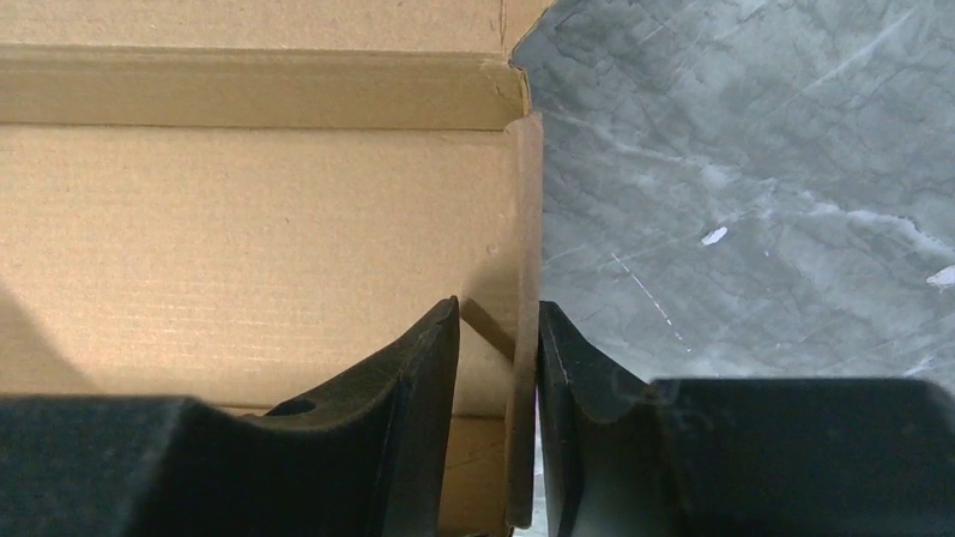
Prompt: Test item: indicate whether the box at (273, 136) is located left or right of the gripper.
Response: left

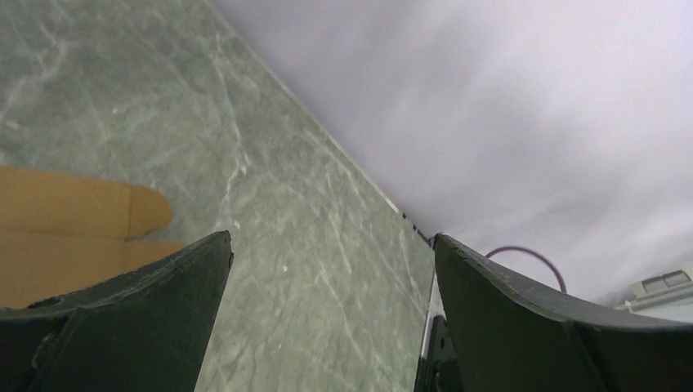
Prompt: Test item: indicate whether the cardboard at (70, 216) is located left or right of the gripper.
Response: left

